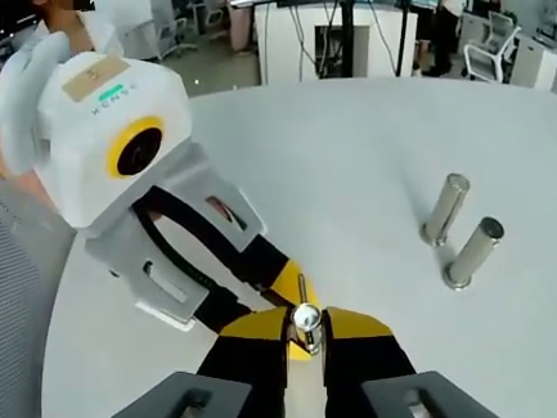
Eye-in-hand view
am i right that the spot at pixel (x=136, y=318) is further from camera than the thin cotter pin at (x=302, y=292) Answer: yep
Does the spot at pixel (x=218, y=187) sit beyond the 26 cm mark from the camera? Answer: nope
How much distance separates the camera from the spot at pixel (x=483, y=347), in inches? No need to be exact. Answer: around 5 in
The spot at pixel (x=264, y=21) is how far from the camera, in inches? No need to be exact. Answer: around 58 in
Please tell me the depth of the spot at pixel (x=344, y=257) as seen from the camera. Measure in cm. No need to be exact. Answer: around 21 cm
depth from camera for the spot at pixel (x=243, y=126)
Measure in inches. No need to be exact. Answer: around 14 in
